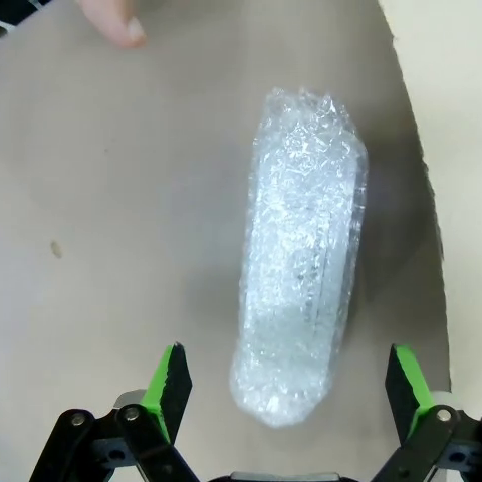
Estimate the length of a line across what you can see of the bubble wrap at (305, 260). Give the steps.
Physical size: about 5.2 cm
Endpoints: (245, 254), (354, 265)
Size in pixels = sqrt((354 - 245)^2 + (265 - 254)^2) = 110 px
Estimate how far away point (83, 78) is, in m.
0.251
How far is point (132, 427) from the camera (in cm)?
8.6
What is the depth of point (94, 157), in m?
0.261
